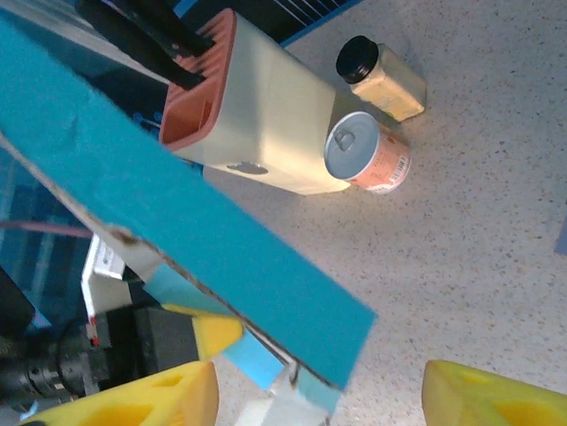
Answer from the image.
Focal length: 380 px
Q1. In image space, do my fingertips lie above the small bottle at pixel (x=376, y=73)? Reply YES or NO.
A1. NO

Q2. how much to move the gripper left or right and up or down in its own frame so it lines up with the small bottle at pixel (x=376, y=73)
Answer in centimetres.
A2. 5.7 cm to the right, 5.2 cm up

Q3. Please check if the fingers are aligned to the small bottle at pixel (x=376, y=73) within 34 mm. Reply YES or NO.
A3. NO

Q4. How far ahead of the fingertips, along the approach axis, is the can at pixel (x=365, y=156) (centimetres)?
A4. 31.8 cm

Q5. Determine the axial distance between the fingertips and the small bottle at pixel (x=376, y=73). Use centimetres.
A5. 32.7 cm

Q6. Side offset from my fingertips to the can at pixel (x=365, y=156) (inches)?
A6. 2.0 in to the right

